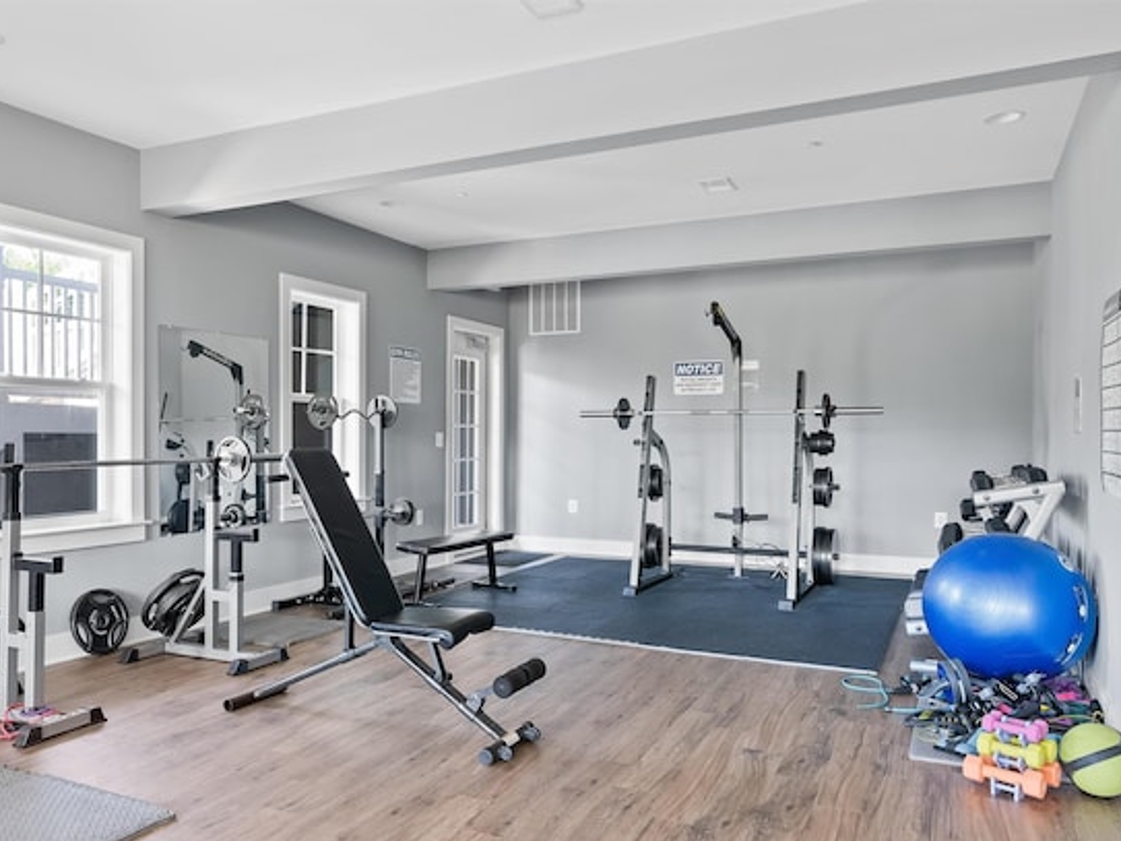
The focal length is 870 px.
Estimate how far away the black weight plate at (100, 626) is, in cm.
427.0
